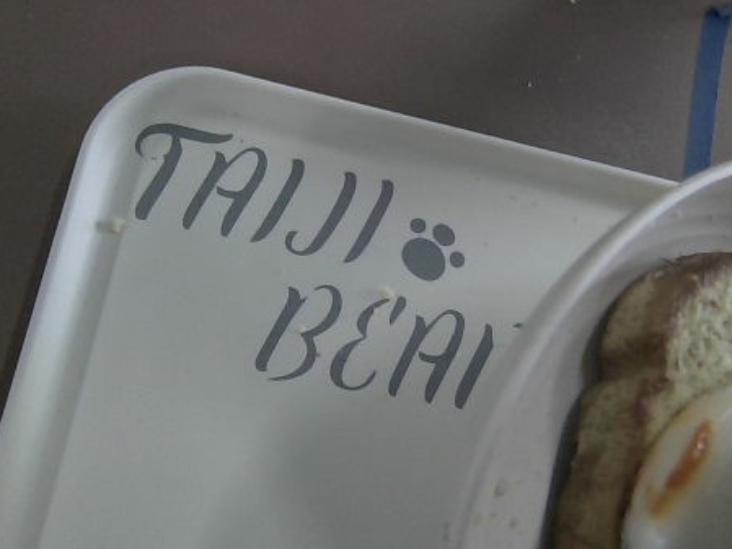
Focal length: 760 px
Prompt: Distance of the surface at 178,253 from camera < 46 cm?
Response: yes

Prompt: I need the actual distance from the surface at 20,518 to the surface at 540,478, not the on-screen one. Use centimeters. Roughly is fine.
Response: 14 cm

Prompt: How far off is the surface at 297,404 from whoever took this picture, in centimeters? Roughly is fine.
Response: 22 cm

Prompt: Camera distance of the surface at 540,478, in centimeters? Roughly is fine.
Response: 18 cm

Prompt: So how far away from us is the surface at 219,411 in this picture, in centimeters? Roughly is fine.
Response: 22 cm

